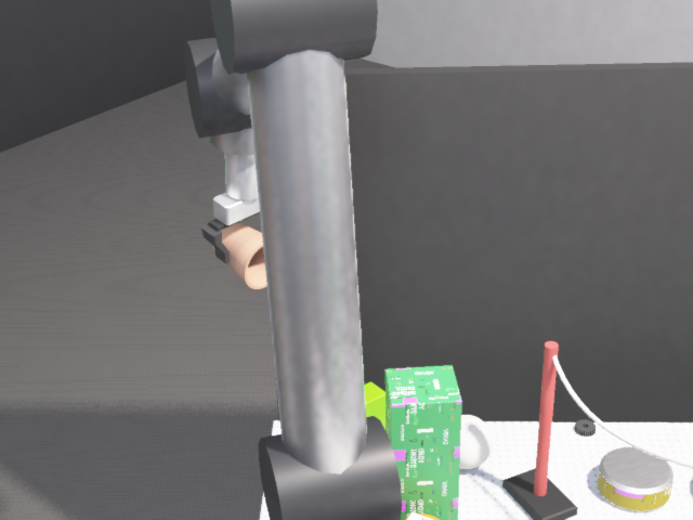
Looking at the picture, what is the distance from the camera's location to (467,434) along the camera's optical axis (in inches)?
53.39

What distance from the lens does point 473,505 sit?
1336 millimetres

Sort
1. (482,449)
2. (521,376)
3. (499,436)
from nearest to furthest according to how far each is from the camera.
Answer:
1. (482,449)
2. (499,436)
3. (521,376)

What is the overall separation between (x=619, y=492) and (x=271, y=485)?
1.492 ft

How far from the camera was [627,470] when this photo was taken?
133.2 cm

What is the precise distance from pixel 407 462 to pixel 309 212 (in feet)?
1.261

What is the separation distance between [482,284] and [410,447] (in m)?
0.373

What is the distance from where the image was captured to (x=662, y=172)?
4.710 feet

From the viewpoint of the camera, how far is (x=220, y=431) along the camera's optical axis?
100.16 inches

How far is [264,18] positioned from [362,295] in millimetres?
711

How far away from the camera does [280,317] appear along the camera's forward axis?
101.2 centimetres

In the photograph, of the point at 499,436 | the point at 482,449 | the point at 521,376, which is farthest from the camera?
the point at 521,376

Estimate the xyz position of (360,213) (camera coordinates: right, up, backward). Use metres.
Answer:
(0.018, 0.061, -1.478)

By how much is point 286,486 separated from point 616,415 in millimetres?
729

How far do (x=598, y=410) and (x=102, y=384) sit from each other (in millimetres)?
1458

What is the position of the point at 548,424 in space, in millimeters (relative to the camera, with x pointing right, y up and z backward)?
(229, -186, -1273)

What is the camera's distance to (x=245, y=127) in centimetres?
124.5

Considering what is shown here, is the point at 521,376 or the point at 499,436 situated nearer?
the point at 499,436

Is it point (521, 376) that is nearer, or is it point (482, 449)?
point (482, 449)

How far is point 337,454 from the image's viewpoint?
41.55 inches

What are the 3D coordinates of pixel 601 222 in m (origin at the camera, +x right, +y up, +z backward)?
(0.334, 0.049, -1.474)

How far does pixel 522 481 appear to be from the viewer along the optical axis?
4.424 feet
